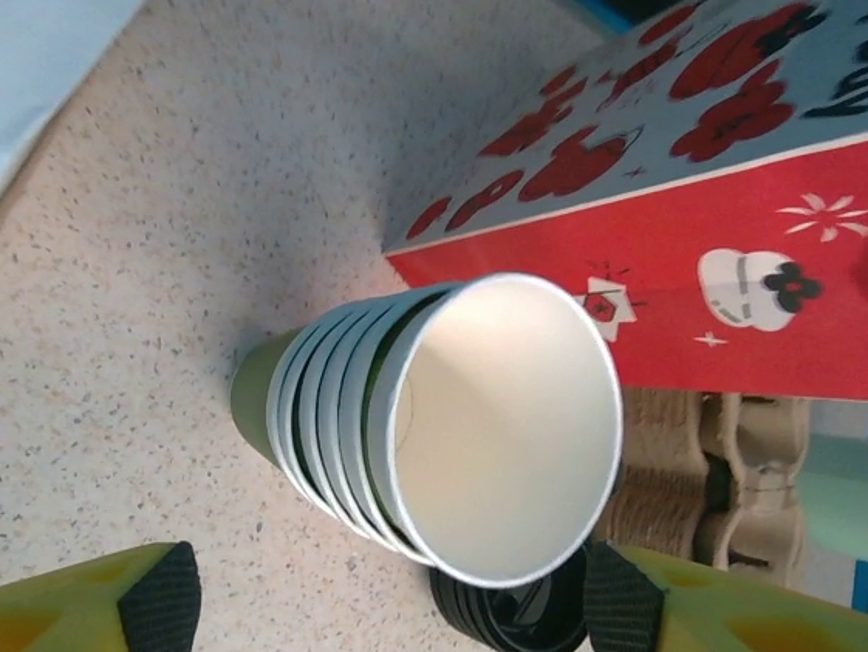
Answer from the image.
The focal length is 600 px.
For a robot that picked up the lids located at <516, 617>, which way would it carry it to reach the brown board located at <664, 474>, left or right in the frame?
Right

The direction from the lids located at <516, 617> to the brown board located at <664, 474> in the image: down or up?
Up

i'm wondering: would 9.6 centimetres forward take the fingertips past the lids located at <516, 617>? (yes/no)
No

